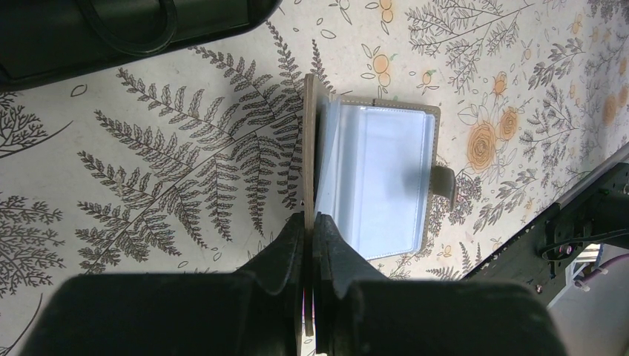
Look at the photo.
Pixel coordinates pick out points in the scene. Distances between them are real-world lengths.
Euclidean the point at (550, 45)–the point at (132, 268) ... 382 millimeters.
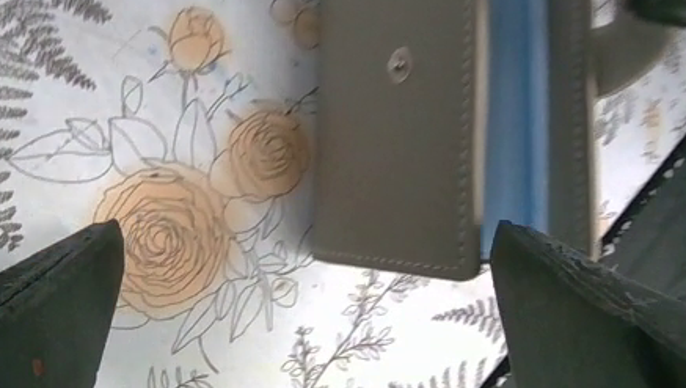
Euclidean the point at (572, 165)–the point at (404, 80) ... 47 millimeters.
